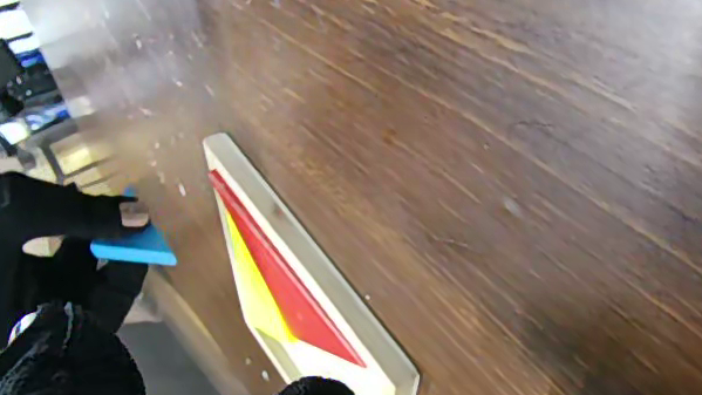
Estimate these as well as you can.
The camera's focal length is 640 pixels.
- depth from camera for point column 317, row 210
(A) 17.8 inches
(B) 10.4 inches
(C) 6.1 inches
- B
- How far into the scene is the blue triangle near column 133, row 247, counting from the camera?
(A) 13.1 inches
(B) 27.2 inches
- A
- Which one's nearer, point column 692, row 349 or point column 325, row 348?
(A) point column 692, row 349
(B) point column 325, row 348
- A
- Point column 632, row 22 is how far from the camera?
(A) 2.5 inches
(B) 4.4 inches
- B
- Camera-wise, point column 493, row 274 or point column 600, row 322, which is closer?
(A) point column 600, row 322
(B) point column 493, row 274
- A
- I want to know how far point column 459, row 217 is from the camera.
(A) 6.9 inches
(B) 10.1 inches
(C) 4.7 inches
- A
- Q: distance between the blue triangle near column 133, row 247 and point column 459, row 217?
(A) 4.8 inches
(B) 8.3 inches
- B
